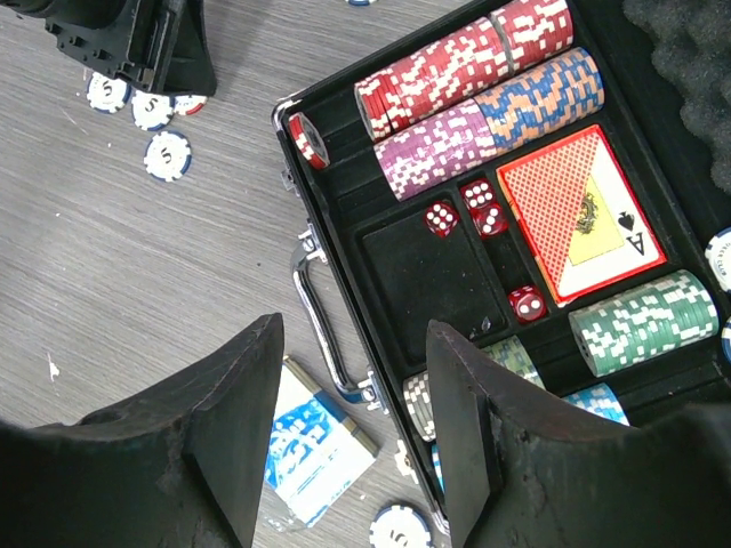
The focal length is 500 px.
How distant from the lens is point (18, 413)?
402 mm

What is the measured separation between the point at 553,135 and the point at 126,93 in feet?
1.074

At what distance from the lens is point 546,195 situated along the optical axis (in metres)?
0.299

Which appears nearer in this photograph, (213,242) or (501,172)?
(501,172)

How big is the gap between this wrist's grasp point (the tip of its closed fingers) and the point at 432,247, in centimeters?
19.2

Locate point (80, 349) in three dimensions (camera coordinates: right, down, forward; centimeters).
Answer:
(-22.9, 6.1, 39.3)

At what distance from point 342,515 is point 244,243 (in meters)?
0.206

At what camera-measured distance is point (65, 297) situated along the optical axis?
0.398 m

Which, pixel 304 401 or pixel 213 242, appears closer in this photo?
pixel 304 401

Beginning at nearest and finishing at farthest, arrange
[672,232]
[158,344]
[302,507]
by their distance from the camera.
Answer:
[672,232] < [302,507] < [158,344]

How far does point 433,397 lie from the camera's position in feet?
0.423

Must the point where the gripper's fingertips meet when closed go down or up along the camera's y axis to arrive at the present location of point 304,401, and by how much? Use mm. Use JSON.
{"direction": "down", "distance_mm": 68}

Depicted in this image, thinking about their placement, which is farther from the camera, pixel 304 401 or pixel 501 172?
pixel 304 401

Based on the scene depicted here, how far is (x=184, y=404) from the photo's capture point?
81mm

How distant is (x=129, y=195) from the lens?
391 mm

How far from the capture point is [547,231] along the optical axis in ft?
0.978

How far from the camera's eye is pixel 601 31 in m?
0.285

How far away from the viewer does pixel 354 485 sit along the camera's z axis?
13.45 inches

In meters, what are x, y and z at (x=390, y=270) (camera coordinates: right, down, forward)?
(0.017, -0.003, 0.337)

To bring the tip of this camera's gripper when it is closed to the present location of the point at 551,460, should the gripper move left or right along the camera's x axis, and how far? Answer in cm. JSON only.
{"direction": "right", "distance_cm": 2.4}

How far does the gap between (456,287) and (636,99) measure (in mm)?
151

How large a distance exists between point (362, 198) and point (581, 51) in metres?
0.159

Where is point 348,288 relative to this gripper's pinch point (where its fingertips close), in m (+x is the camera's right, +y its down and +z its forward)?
(-0.006, -0.008, 0.167)

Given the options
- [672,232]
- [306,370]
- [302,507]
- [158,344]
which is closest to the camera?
[672,232]

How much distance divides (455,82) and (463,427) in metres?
0.256

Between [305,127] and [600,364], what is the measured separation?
0.756ft

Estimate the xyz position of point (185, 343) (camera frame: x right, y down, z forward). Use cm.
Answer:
(-13.7, 5.3, 37.4)
